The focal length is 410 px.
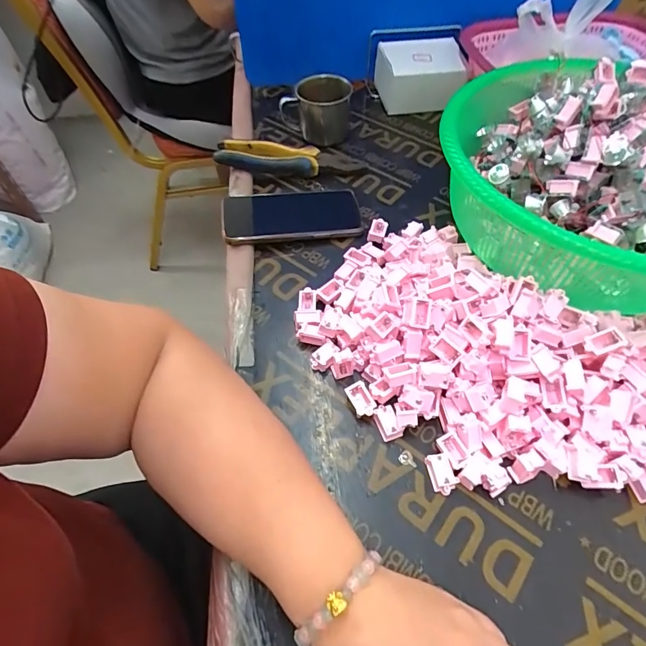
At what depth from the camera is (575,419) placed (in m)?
0.337

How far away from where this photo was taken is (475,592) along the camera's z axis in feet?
0.945

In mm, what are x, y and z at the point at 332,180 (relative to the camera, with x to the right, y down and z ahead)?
(13, -190, 545)

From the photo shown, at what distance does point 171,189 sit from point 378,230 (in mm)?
907

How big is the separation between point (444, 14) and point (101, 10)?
0.714 metres

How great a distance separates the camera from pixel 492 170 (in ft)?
1.533

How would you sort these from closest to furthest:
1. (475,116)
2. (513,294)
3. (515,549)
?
(515,549), (513,294), (475,116)

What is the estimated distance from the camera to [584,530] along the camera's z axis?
0.309 m

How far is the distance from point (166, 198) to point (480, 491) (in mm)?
1187

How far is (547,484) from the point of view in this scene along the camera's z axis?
1.076ft

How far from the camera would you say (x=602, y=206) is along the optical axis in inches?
16.06

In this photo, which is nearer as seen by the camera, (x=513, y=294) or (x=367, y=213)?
(x=513, y=294)

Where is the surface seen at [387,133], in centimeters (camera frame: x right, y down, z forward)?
(9.5, -27.7, 59.8)

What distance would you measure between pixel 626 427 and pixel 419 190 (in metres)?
0.347

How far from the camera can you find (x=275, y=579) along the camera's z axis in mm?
247

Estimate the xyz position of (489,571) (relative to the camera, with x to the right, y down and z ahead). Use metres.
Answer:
(0.120, 0.179, 0.294)

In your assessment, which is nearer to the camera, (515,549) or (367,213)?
(515,549)

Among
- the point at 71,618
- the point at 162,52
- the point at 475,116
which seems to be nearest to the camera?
the point at 71,618

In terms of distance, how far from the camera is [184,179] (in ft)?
3.726

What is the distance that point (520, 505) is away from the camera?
0.319 m

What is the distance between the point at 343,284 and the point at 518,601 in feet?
0.975

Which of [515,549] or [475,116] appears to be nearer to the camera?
[515,549]

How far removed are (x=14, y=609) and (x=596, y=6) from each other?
2.789 ft
